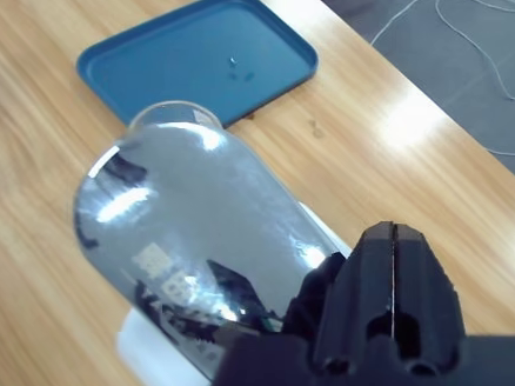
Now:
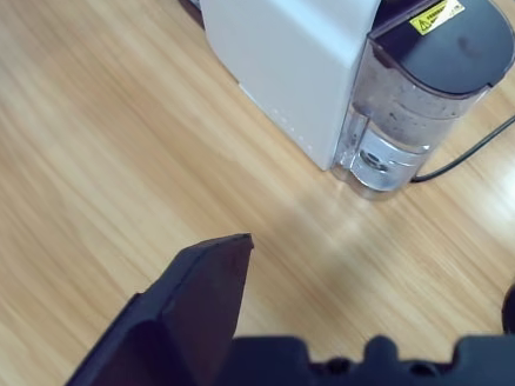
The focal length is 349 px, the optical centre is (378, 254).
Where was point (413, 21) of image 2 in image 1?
out of view
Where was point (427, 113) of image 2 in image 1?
out of view
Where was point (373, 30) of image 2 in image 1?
out of view
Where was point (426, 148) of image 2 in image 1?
out of view
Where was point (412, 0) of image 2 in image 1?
out of view
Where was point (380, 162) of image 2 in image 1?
out of view
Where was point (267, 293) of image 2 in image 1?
out of view
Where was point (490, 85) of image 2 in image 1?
out of view
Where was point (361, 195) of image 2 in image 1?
out of view
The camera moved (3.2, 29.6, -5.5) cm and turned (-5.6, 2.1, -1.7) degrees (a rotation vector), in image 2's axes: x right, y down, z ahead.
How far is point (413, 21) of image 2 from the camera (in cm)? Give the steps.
Match in image 1: out of view, so can't triangulate
Estimated depth ≈ 21.5 cm
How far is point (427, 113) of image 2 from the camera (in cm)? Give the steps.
Match in image 1: out of view, so can't triangulate
Estimated depth ≈ 22.6 cm
